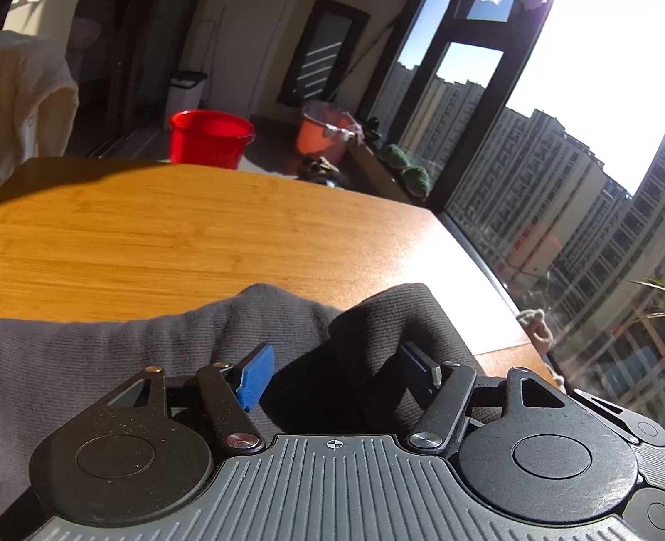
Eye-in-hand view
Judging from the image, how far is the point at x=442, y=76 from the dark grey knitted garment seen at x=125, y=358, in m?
1.961
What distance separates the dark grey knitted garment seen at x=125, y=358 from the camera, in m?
0.132
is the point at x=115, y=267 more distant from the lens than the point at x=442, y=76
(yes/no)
No.
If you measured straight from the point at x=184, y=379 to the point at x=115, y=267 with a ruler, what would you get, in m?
0.149
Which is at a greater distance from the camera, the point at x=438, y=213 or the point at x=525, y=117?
point at x=438, y=213
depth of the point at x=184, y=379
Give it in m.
0.088
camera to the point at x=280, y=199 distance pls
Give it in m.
0.332
